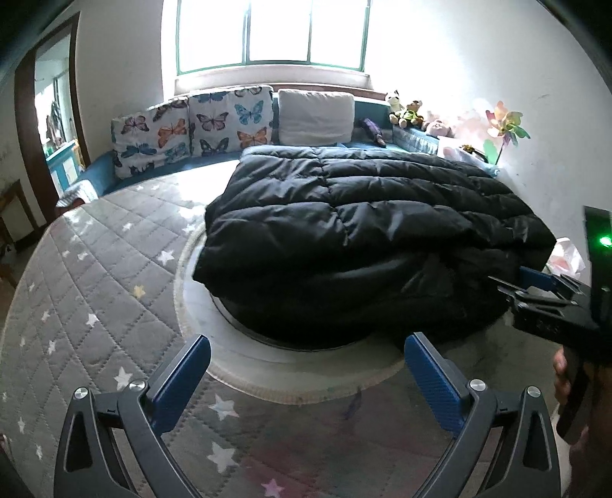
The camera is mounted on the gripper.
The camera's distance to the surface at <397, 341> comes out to 0.197 metres.
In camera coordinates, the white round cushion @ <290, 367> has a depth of 0.180 metres.
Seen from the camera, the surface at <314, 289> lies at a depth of 0.177 metres.
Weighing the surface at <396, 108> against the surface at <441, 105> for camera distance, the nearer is the surface at <441, 105>.
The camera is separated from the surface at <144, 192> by 0.398 metres.
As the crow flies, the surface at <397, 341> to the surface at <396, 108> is 2.204 metres.
